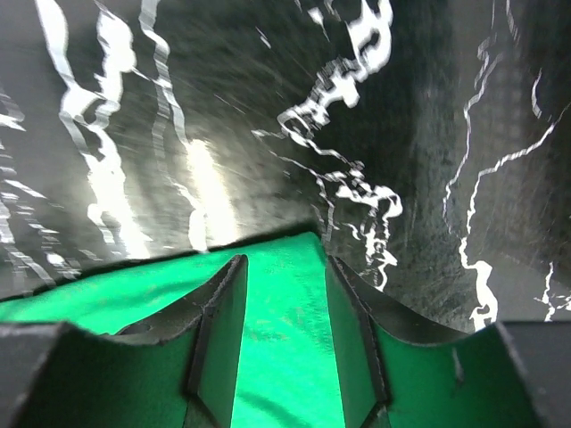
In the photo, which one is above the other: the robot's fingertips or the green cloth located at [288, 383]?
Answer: The robot's fingertips
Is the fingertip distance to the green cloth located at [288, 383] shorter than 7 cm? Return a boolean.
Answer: False
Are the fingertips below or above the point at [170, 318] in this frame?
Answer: Above
